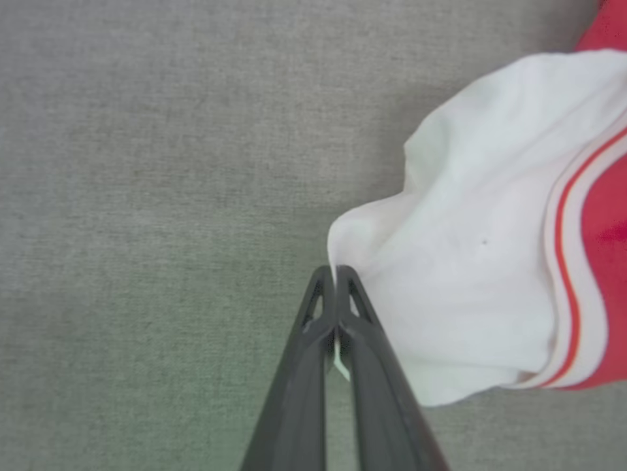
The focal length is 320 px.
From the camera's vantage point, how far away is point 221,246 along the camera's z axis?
0.127 metres

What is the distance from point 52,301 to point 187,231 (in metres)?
0.055

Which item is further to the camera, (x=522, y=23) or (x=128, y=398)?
(x=522, y=23)

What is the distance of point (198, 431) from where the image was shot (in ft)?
0.407

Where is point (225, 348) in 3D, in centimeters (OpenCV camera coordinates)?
(-3.3, 4.2, 12.5)

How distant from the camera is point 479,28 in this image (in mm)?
141

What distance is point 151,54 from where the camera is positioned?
13.5cm

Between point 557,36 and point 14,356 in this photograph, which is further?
point 557,36

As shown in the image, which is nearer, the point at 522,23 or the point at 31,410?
the point at 31,410

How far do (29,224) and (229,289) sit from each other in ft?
0.262

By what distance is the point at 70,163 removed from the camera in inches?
5.04

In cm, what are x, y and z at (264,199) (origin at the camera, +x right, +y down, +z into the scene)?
(-1.9, -1.4, 12.9)

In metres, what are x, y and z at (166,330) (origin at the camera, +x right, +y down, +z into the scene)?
(-0.055, 0.035, 0.124)

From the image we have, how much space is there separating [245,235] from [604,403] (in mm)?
175

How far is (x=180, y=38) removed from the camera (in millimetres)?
136

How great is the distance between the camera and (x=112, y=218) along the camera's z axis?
12.6 cm

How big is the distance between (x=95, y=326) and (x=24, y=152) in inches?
2.91

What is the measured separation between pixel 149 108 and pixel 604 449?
9.77 inches

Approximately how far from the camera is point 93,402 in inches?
4.81

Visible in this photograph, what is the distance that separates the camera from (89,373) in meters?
0.122

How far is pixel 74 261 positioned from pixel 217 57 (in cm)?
9.9
